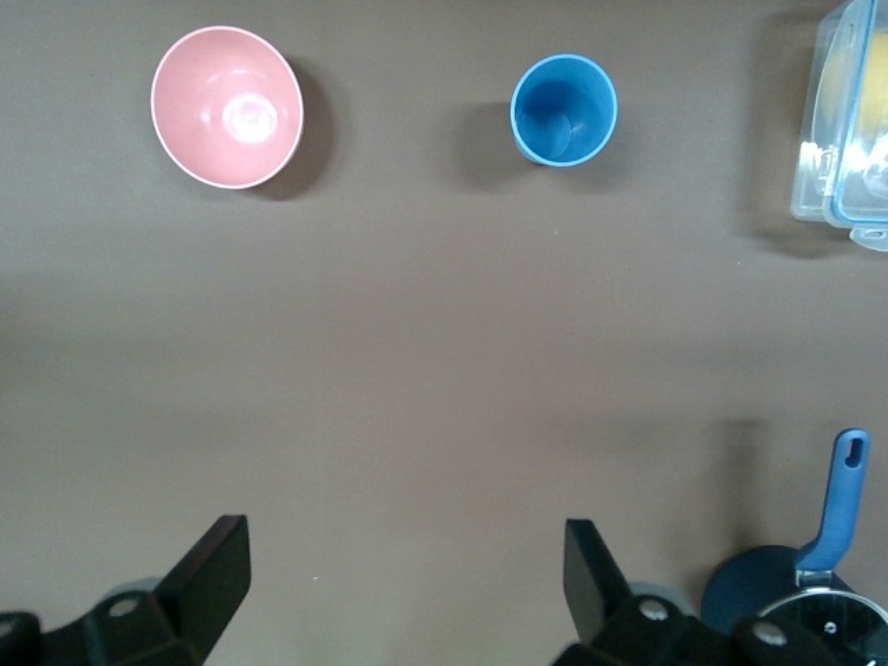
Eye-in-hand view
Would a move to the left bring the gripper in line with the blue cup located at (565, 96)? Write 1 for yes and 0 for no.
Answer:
0
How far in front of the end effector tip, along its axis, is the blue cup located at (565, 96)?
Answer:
Roughly 342 millimeters ahead of the tips.
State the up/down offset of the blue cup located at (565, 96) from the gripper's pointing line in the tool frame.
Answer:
Estimate: 235 millimeters up.
